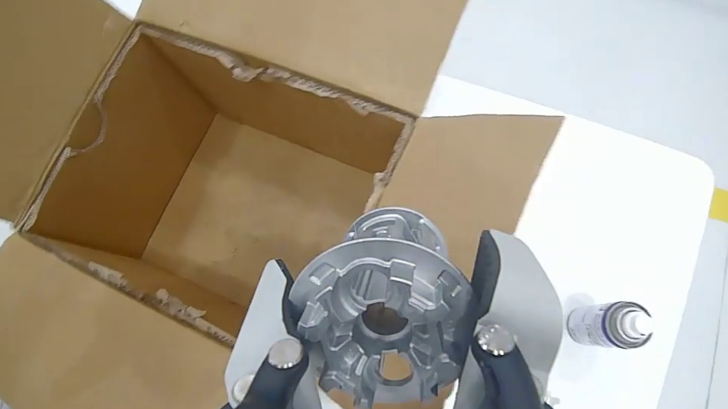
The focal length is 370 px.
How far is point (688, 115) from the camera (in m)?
1.05
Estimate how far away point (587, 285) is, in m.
0.43
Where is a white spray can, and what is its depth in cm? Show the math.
Pixel: (606, 324)
Endpoints: (609, 303), (609, 347)
Apparent span = 347 - 303 = 44 px
Actual span ≈ 4.2 cm
Distance = focal length · actual span / apparent span = 370 · 4.2 / 44 = 35.3 cm
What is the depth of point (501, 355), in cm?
7.8
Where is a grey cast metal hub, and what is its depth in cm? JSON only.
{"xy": [379, 318], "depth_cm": 11.3}
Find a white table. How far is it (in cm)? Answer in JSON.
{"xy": [656, 208], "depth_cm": 44.1}
